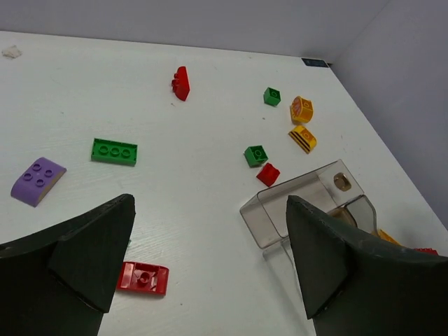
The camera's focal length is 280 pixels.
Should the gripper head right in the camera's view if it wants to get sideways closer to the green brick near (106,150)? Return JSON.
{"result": "no"}
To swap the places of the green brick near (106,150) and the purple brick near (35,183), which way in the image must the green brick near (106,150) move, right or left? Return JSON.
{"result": "left"}
